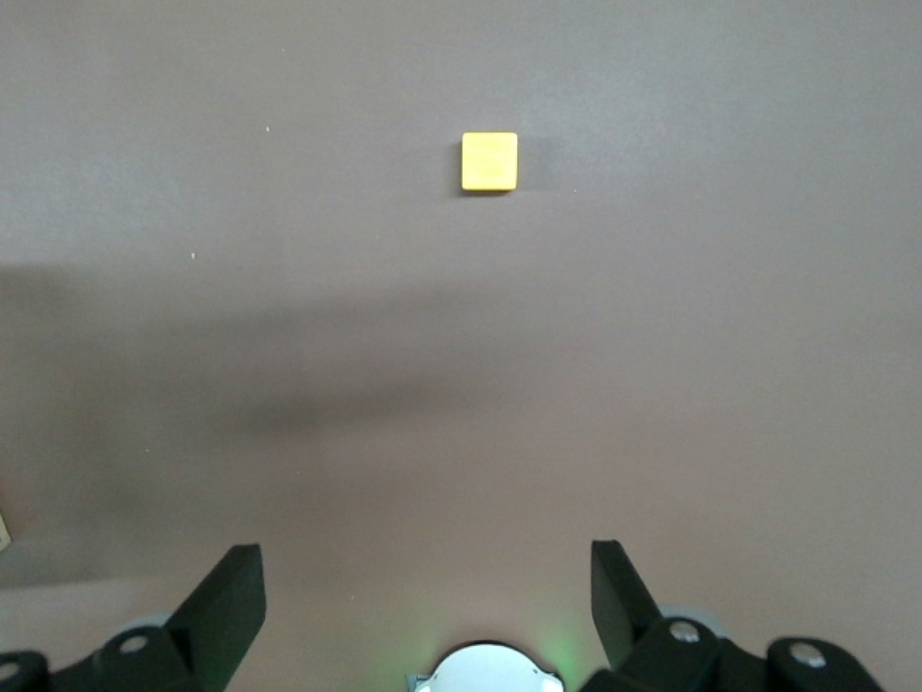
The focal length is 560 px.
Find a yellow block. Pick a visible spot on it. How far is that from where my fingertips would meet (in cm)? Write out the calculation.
Where the fingertips would meet: at (427, 551), depth ≈ 16.4 cm
Yellow block: at (487, 152), depth ≈ 50.7 cm
Forward = object depth - fingertip depth = 50.7 - 16.4 = 34.3 cm
Right of the fingertips ≈ 3.2 cm
Down from the fingertips ≈ -23.8 cm
Distance = √(forward² + right² + down²) = √(34.3² + 3.2² + (-23.8)²) = 41.9 cm
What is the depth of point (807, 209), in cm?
55.1
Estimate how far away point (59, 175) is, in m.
0.570
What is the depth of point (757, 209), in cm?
55.3
